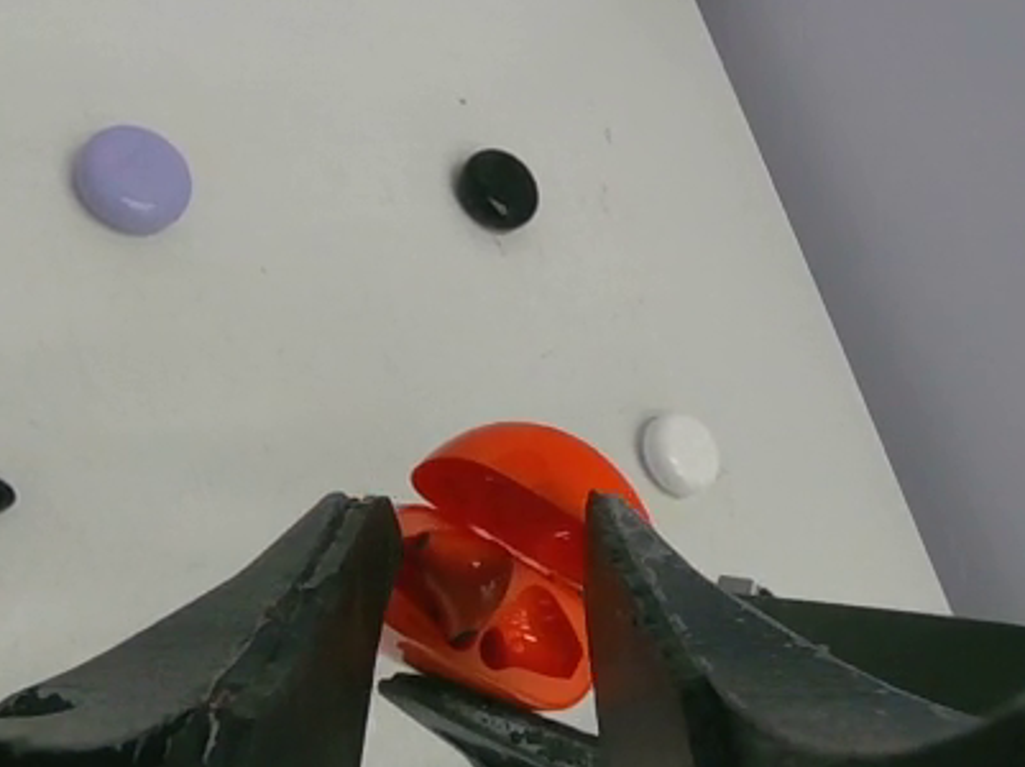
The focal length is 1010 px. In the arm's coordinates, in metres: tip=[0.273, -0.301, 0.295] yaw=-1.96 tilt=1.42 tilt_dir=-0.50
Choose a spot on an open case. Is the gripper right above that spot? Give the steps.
Open case: at (502, 553)
Where the gripper would land: (450, 532)
Gap right in the picture ≈ 0.010 m
Gap up in the picture ≈ -0.003 m
Picture right, in the arm's axes = (cos(yaw), sin(yaw)) = (cos(-1.96), sin(-1.96)) = (-0.379, -0.925)
Picture up, in the arm's axes = (-sin(yaw), cos(yaw)) = (0.925, -0.379)
Move = gap right × picture right + gap up × picture up = 0.010 × (-0.379, -0.925) + (-0.003) × (0.925, -0.379) = (-0.007, -0.008) m
Target = tip + move = (0.273, -0.301) + (-0.007, -0.008) = (0.266, -0.309) m
Length of the move = √((-0.007)² + (-0.008)²) = 0.011 m
Lined up (within 0.02 m)? 0.011 < 0.02, so yes
